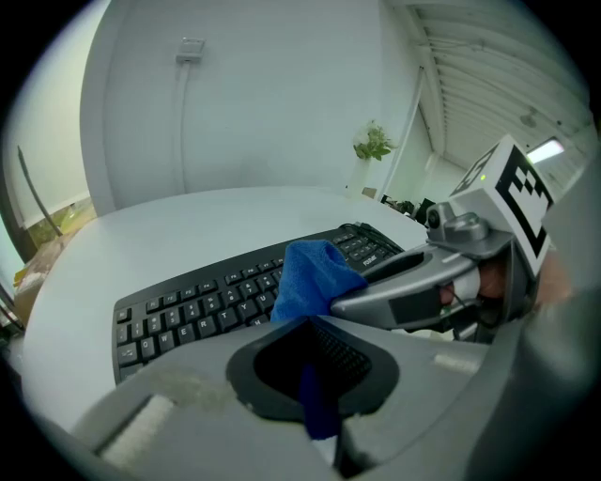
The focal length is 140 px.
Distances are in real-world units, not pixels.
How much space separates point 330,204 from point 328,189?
0.225 m

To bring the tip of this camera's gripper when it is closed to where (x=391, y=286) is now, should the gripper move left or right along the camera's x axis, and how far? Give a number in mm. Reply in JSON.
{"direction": "right", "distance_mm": 44}

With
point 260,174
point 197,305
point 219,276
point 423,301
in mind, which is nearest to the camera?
point 423,301

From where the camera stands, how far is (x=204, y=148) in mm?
391

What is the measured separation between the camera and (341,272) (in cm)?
9.7

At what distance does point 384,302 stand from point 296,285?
65 millimetres

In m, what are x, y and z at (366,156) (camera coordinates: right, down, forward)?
(0.234, -0.335, 0.472)

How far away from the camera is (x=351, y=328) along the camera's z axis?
79mm

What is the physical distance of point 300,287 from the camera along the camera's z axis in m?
0.110

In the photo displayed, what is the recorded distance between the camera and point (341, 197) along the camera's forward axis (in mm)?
575

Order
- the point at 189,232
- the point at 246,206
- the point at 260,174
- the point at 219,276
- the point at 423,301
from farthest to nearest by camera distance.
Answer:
the point at 260,174 > the point at 246,206 > the point at 189,232 > the point at 219,276 > the point at 423,301

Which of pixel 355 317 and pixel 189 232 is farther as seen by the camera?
pixel 189 232

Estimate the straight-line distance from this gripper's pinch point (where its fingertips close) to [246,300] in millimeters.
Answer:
67

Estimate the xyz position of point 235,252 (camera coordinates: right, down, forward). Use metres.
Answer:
(-0.109, 0.014, 0.205)

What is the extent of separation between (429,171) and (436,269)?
5.368 m

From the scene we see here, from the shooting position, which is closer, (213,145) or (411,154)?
(213,145)

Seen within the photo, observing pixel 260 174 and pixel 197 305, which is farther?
pixel 260 174

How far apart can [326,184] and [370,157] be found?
43.0 cm

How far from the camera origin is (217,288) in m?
0.126

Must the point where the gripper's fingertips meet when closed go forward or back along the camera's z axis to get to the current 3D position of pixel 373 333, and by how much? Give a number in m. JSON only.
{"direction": "back", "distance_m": 0.041}

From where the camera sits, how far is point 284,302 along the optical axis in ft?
0.354

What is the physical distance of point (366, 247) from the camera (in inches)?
9.26

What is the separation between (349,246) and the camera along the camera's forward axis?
22.7 cm

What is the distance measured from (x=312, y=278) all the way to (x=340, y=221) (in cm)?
28.8

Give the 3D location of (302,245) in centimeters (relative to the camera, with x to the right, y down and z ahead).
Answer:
(-0.2, 0.2, 11.7)

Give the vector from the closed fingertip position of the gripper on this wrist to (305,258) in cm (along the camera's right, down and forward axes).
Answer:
(-0.8, -4.1, 0.3)
